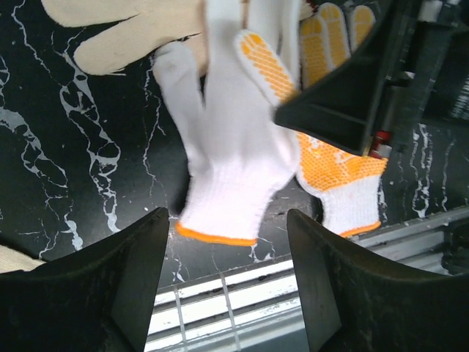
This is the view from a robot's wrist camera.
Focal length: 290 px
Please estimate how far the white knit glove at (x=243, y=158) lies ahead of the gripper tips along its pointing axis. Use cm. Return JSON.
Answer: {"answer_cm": 8.9}
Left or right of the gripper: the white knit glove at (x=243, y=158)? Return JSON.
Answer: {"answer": "right"}
